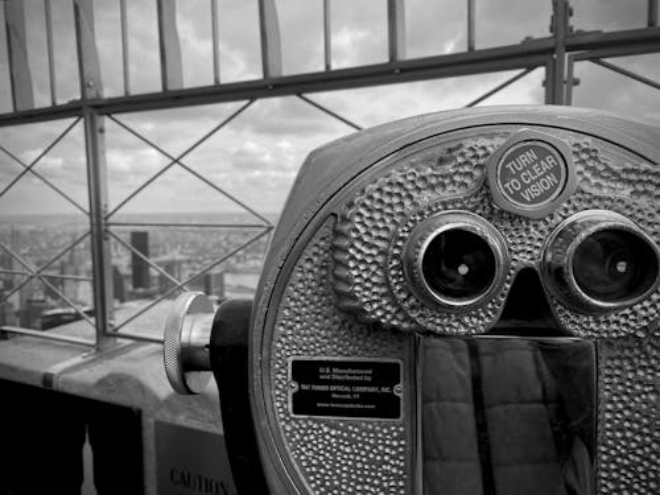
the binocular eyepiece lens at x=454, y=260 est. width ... 44 mm.
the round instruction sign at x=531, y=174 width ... 30 mm.
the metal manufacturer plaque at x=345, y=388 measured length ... 52 mm.
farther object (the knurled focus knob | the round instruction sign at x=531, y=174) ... The knurled focus knob.
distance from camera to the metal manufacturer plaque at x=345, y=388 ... 350 mm.
